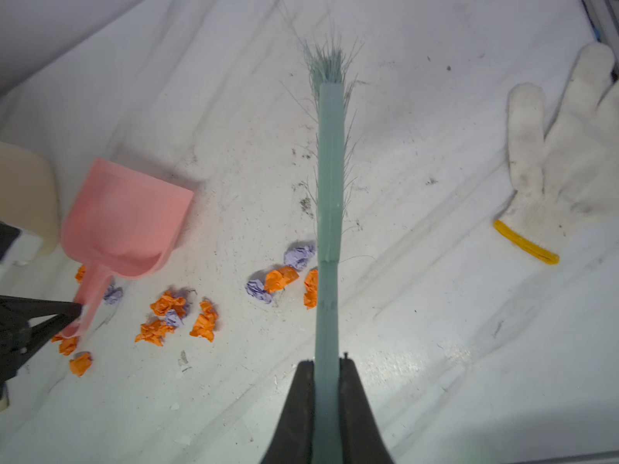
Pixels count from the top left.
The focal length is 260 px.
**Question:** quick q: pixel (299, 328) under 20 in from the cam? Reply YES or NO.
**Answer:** YES

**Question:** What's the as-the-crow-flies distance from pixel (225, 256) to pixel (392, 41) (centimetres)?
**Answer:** 34.2 cm

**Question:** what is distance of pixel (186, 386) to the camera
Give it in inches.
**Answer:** 15.7 in

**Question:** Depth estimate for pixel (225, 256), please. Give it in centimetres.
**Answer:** 38.0 cm

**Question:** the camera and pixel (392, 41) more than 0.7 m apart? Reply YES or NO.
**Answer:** NO

